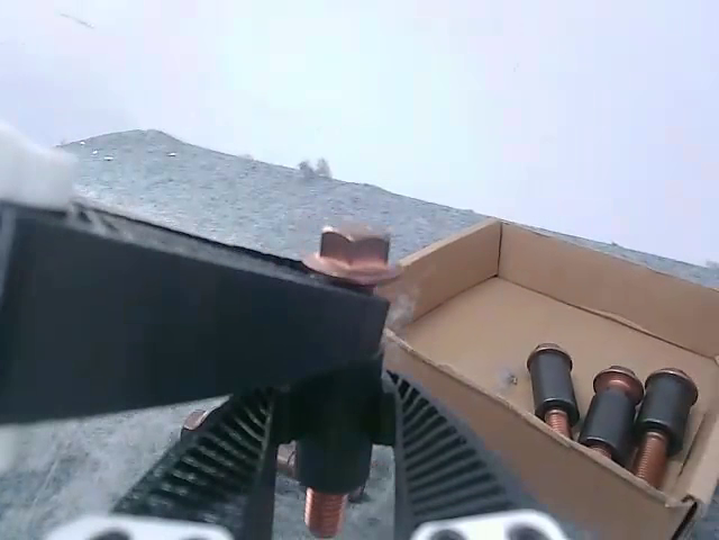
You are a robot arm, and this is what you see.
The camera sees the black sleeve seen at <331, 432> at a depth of 0.11 metres.
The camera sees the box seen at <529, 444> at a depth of 0.18 metres.
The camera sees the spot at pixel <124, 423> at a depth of 0.21 metres.
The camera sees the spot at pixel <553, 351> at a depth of 0.25 metres.
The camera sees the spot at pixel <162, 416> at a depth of 0.21 metres.
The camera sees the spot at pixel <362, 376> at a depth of 0.11 metres.
